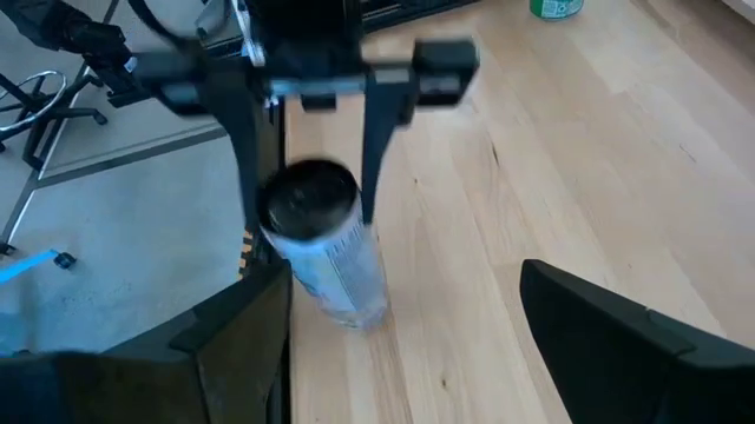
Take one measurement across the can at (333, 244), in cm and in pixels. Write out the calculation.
Physical size ≈ 4.8 cm
Opposite edges: (288, 259), (370, 233)
Size in pixels = sqrt((370 - 288)^2 + (259 - 233)^2) = 86 px
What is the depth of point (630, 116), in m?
0.39
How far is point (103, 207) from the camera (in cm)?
172.1
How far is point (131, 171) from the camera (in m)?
1.81
